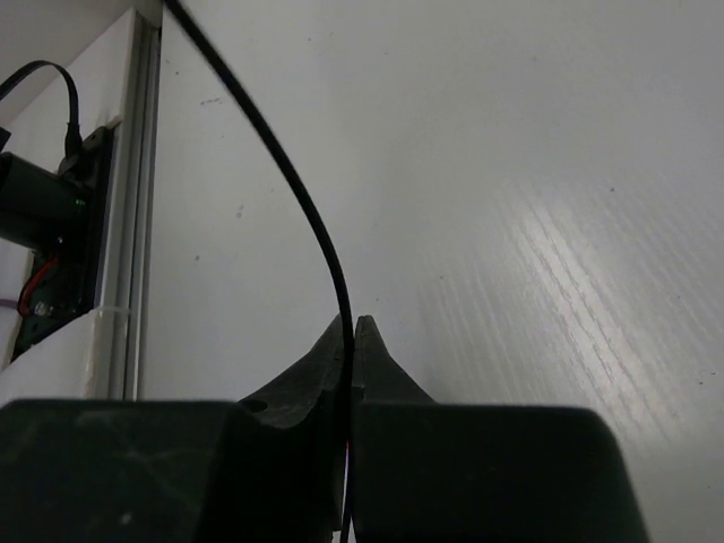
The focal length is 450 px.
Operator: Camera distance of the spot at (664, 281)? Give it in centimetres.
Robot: The camera is 14.1 centimetres from the spot at (664, 281).
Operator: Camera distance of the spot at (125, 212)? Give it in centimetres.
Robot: The camera is 35.9 centimetres from the spot at (125, 212).
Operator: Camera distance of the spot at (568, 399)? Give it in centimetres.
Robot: The camera is 14.2 centimetres from the spot at (568, 399).
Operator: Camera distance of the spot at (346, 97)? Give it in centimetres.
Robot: The camera is 25.7 centimetres from the spot at (346, 97).
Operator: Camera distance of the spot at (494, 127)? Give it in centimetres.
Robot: The camera is 19.7 centimetres from the spot at (494, 127).
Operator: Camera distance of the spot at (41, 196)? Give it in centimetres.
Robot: The camera is 32.9 centimetres from the spot at (41, 196).
